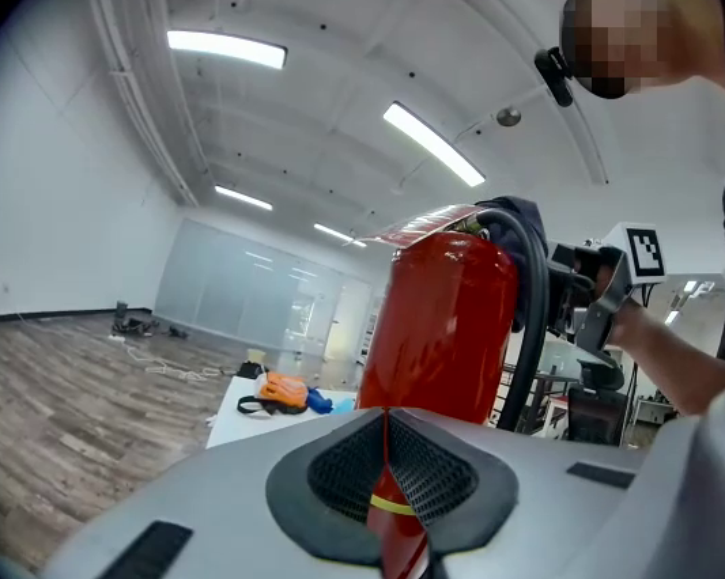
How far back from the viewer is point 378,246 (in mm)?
6032

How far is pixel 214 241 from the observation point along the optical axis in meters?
4.377

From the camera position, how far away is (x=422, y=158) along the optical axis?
9.535 feet

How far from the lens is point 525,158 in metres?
2.002

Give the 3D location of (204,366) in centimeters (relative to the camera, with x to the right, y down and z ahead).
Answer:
(-218.8, 99.9, 237.2)

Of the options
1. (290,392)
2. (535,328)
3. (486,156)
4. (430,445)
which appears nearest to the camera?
(430,445)

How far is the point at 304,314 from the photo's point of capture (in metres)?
5.148

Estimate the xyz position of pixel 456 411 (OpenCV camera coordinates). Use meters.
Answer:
(0.068, 0.090, 0.126)

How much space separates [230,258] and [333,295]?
107.98 inches

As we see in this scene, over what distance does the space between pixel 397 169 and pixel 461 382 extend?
3.871 meters

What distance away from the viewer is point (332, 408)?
0.630 meters

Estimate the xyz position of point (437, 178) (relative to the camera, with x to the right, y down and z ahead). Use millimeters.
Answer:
(1226, -1913, 3154)

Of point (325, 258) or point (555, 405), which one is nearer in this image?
point (555, 405)

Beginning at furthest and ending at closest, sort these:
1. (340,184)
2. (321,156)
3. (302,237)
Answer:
(302,237), (340,184), (321,156)

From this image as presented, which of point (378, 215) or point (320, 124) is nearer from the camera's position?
point (320, 124)

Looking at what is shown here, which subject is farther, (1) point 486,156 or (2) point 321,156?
(2) point 321,156

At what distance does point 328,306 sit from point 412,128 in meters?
4.525

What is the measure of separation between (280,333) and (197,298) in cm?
209.4

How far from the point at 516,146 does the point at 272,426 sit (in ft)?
11.285

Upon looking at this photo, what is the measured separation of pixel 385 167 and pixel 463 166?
1875 mm

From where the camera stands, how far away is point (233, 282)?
447.1 centimetres

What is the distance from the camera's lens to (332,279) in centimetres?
564.8

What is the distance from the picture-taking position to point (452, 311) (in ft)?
0.465
